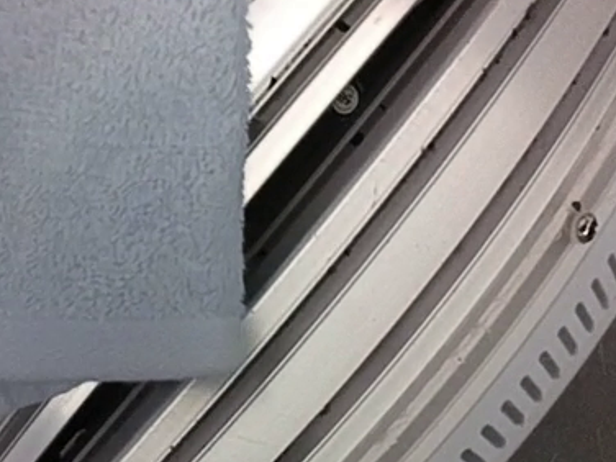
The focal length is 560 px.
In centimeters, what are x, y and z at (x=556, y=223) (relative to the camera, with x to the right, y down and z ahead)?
(8.1, -0.3, 17.1)

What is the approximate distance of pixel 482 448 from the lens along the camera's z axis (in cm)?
18.6

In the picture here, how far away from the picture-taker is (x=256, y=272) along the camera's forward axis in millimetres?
139

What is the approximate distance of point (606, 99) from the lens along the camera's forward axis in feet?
0.559

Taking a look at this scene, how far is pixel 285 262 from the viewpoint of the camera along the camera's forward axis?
0.139m

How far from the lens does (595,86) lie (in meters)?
0.167

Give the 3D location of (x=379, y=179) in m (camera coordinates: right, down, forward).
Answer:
(0.018, -0.013, 0.143)

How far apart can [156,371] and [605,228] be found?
0.158m

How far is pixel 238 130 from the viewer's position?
12.6 cm

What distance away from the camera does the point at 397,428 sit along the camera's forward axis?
0.166 metres

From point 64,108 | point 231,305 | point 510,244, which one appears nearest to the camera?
point 64,108

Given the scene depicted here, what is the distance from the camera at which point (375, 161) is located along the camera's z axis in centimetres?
14.2

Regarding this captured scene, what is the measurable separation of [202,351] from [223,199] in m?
0.038

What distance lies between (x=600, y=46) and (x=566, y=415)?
0.459ft

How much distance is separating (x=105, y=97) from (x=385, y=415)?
119 mm

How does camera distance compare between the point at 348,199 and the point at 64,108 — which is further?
the point at 348,199

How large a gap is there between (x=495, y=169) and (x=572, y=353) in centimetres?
8.5

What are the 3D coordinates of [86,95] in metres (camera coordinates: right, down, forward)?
(-0.047, -0.030, 0.111)

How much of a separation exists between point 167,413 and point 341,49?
0.102m

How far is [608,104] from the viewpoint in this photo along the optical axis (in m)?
0.171

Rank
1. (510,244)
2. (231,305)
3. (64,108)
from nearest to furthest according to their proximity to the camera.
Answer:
(64,108)
(231,305)
(510,244)

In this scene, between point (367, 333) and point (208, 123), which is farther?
point (367, 333)
